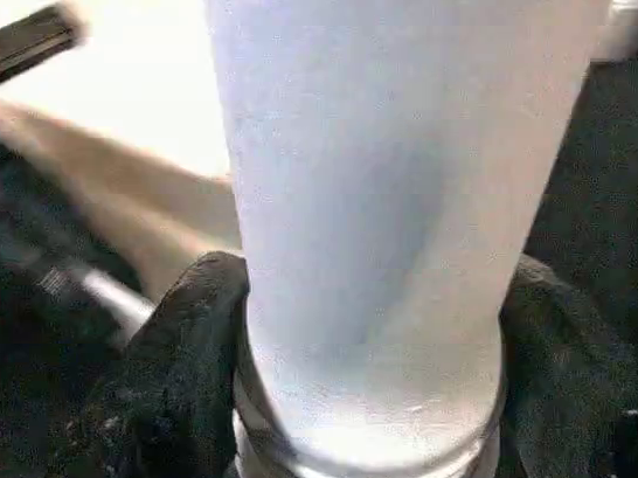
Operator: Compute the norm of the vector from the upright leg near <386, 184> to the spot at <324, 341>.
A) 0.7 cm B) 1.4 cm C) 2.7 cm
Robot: C
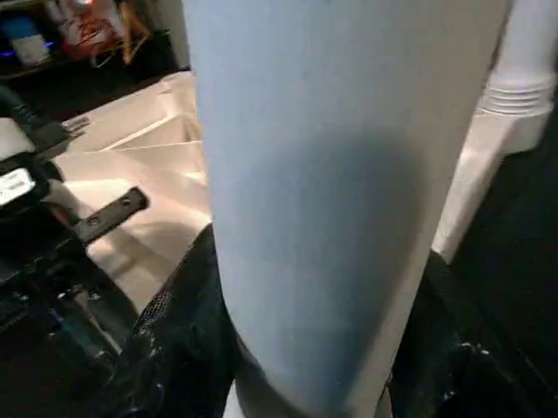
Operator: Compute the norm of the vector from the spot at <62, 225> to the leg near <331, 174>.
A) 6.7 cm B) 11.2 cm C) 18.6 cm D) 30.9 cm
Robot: C
